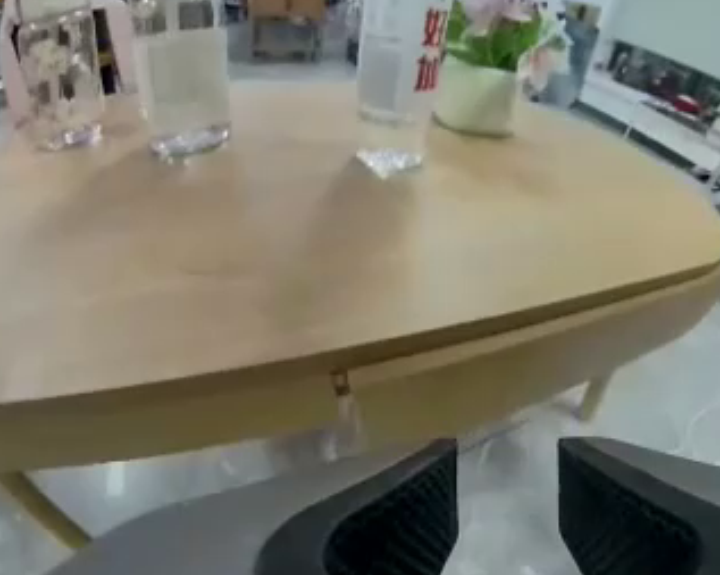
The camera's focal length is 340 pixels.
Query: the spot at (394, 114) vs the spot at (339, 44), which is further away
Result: the spot at (339, 44)
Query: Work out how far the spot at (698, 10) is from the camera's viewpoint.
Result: roughly 1.26 m
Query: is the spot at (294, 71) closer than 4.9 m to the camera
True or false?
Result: true
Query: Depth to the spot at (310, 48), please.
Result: roughly 2.77 m
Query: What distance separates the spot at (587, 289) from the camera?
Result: roughly 0.17 m
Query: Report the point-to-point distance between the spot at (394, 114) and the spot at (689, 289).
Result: roughly 0.28 m
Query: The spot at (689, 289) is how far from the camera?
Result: roughly 0.19 m
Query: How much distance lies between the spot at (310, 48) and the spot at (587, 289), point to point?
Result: roughly 3.36 m
